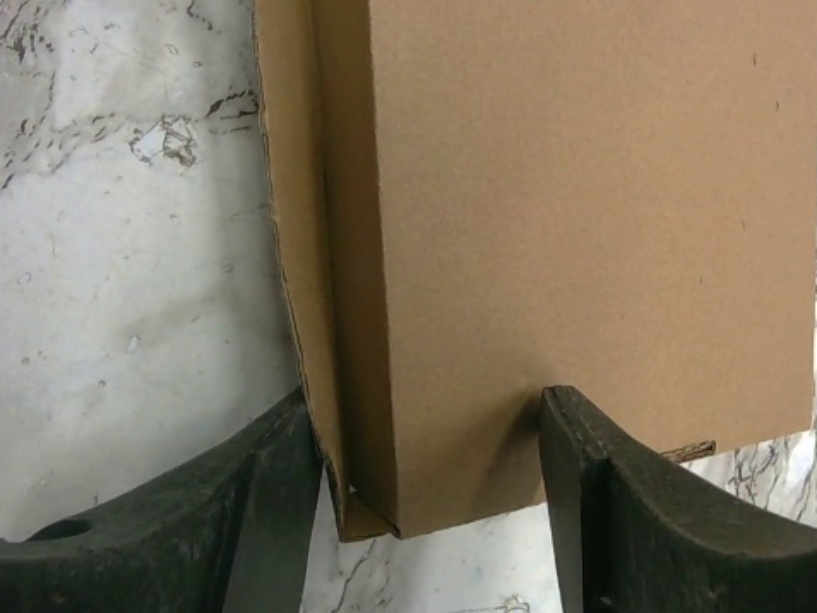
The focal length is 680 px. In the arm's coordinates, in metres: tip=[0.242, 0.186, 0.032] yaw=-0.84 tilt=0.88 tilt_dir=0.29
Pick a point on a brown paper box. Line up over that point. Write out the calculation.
Brown paper box: pixel (540, 110)
Spot straight below the gripper: (431, 397)
Error right in the picture ≈ 0.021 m
Error up in the picture ≈ 0.062 m
Picture right, in the arm's axes = (cos(yaw), sin(yaw)) = (cos(-0.84), sin(-0.84)) = (0.667, -0.745)
Picture up, in the arm's axes = (-sin(yaw), cos(yaw)) = (0.745, 0.667)
Move = error right · picture right + error up · picture up = 0.021 · (0.667, -0.745) + 0.062 · (0.745, 0.667) = (0.060, 0.026) m
New position = tip + move = (0.242, 0.186) + (0.060, 0.026) = (0.302, 0.212) m
Length of the move = √(0.060² + 0.026²) = 0.065 m
Lined up before moving (within 0.02 m)? 0.065 ≥ 0.02, so no
